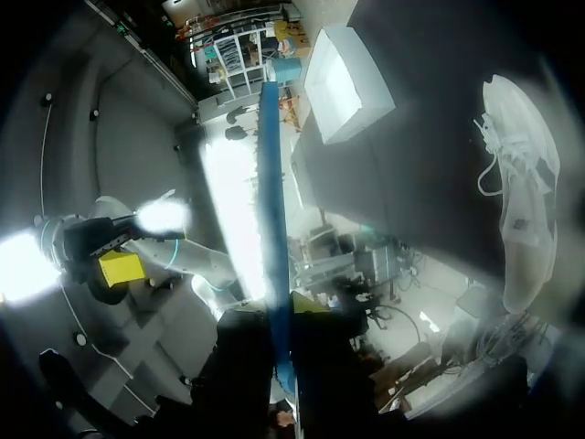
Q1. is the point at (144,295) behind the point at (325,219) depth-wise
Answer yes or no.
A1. no

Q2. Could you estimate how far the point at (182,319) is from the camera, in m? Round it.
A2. 2.6 metres

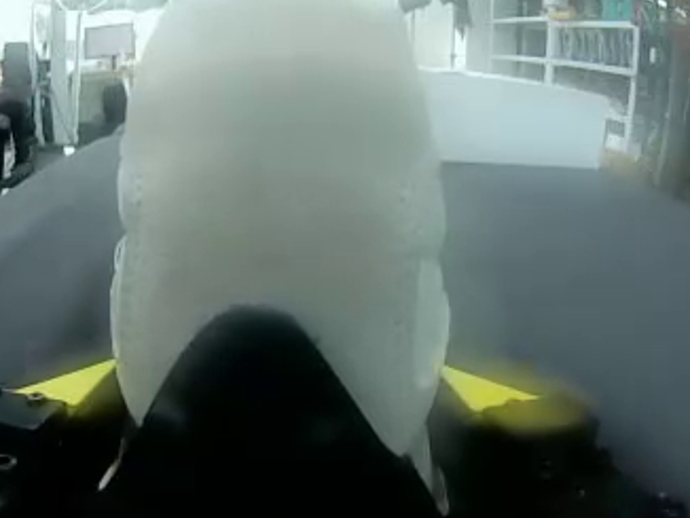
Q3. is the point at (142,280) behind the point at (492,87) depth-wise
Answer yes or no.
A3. no

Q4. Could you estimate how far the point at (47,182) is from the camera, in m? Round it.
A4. 0.3 metres

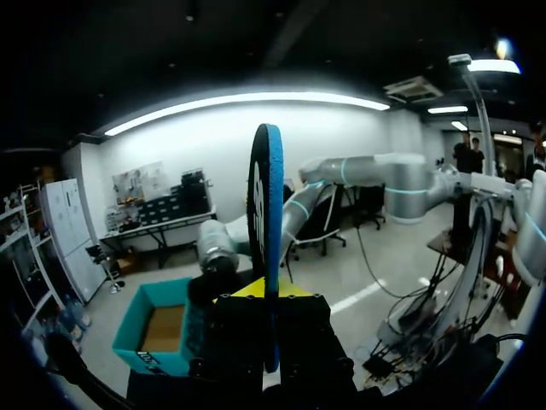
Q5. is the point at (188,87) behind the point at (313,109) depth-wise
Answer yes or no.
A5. no

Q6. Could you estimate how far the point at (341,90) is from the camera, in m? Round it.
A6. 2.8 metres

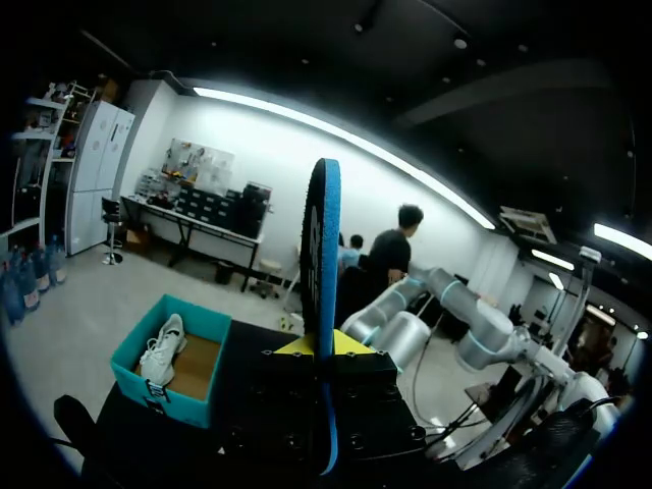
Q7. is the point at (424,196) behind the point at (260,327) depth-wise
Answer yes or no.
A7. yes

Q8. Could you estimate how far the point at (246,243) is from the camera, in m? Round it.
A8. 3.1 metres

